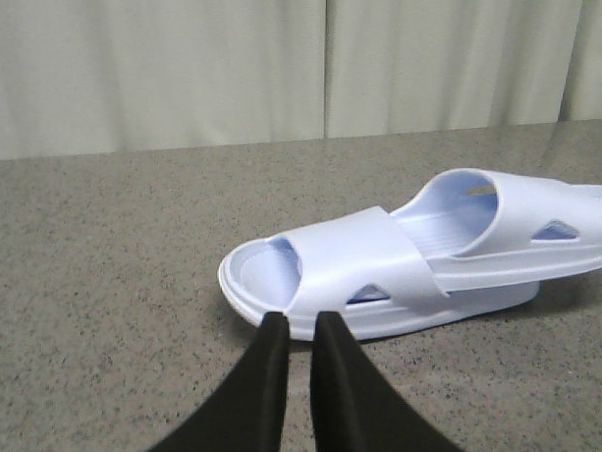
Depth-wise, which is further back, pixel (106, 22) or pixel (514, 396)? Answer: pixel (106, 22)
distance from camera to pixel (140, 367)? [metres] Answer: about 0.290 metres
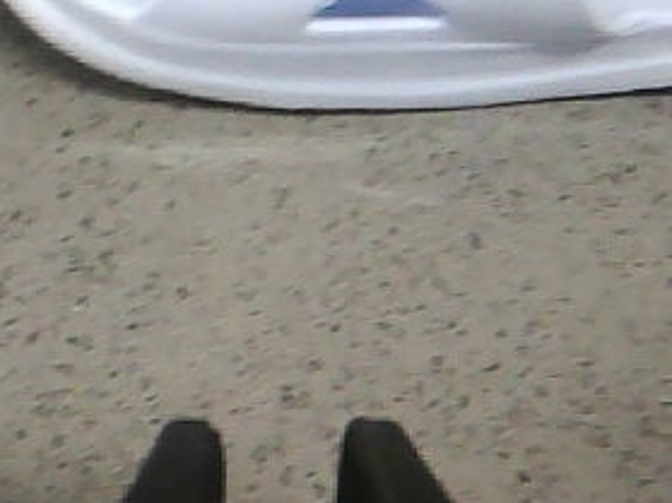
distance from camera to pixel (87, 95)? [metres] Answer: about 0.262 metres
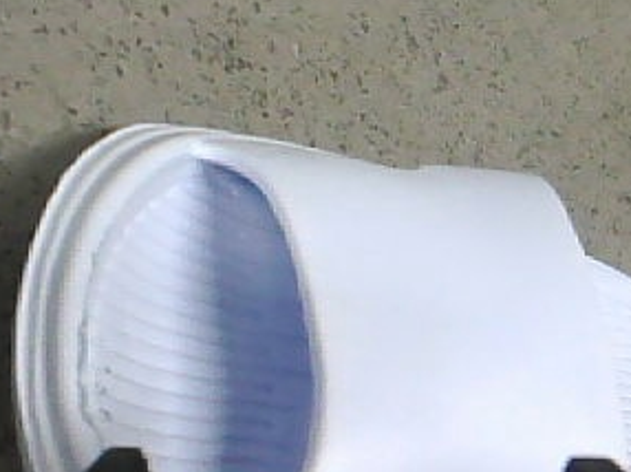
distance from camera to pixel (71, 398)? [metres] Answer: about 0.171 metres
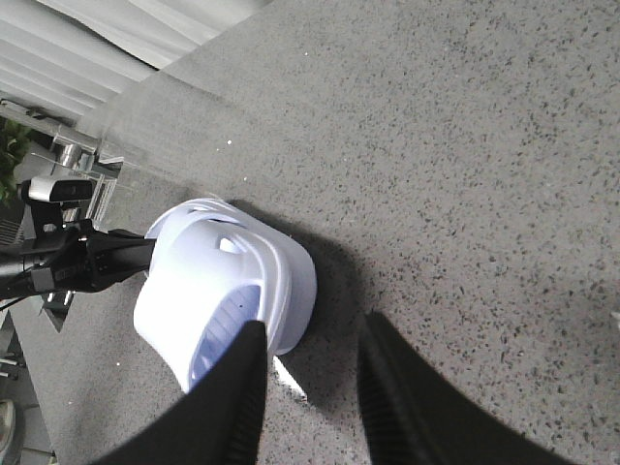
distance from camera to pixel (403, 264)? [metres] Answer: about 0.279 metres
